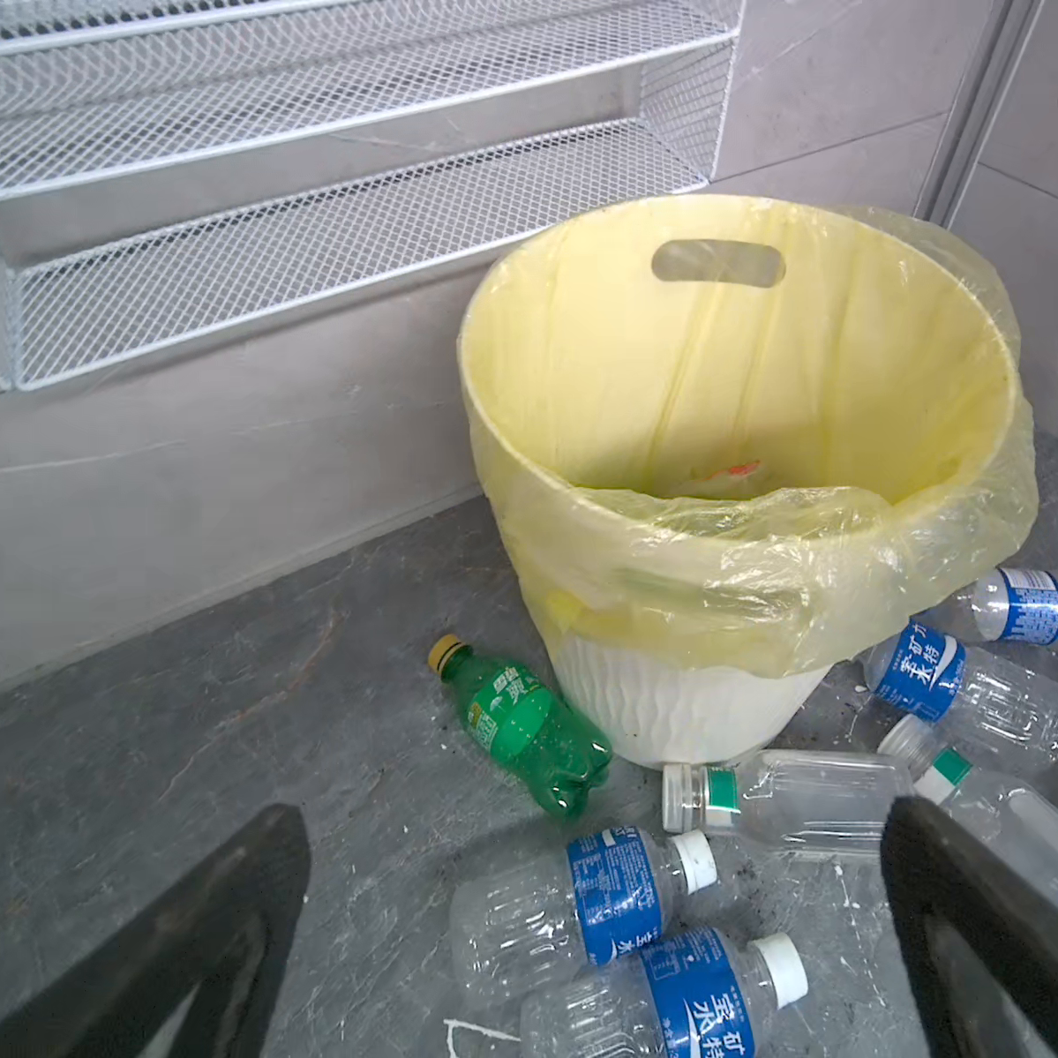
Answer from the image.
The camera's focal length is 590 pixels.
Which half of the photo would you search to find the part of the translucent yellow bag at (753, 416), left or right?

right

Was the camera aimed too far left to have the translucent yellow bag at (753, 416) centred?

yes

